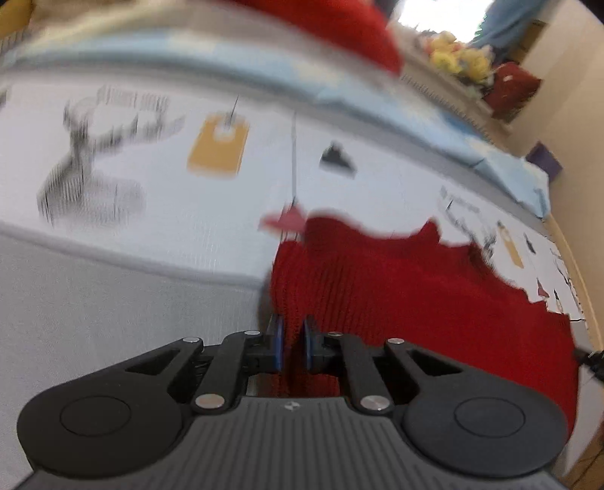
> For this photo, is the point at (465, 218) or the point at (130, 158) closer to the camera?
point at (130, 158)
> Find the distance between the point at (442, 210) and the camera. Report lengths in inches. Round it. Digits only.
17
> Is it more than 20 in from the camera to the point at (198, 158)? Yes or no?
No
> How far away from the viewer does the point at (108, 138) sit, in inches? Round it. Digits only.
10
